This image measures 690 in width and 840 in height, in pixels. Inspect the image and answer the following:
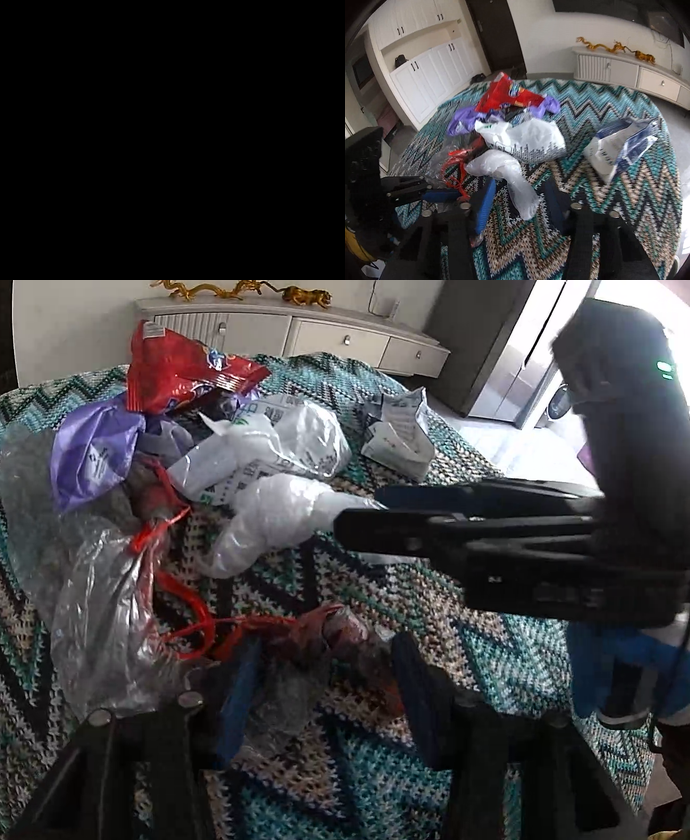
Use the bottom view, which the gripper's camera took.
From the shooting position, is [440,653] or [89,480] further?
[440,653]

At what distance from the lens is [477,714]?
0.071 meters

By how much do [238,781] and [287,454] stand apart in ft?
0.484

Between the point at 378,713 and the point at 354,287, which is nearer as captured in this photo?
the point at 378,713

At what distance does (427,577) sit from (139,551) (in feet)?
0.468

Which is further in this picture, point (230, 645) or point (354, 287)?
point (354, 287)

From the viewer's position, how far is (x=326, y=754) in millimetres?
103

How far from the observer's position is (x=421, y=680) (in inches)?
3.51

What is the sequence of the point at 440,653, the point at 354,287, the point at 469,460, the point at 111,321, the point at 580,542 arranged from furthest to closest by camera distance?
the point at 354,287, the point at 111,321, the point at 469,460, the point at 440,653, the point at 580,542

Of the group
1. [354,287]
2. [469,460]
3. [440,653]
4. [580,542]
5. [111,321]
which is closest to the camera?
[580,542]

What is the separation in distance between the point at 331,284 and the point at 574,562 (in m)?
1.841

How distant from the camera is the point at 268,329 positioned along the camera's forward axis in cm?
103.3

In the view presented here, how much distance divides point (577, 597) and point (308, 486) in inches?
4.54

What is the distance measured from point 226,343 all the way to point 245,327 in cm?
10.1

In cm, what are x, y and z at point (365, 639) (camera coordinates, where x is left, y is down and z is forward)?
(-0.8, 3.0, 11.9)

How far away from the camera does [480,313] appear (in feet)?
4.695

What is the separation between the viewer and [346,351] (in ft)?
4.420

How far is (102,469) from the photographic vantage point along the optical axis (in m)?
0.101

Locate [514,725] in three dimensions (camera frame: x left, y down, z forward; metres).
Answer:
(-0.046, 0.044, 0.069)

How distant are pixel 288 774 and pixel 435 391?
2313mm

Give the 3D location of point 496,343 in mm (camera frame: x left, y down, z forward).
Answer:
(-951, -1309, 1460)

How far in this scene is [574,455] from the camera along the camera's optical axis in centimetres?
285.6

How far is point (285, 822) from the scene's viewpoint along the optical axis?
8.2cm
